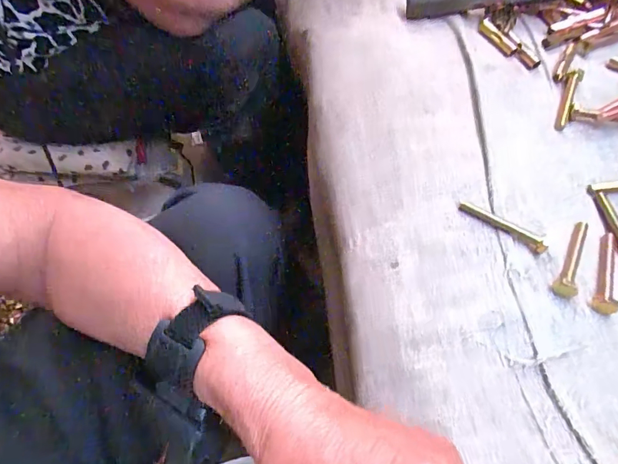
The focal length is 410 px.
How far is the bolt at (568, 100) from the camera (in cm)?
36.1
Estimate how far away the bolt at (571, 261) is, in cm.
28.4
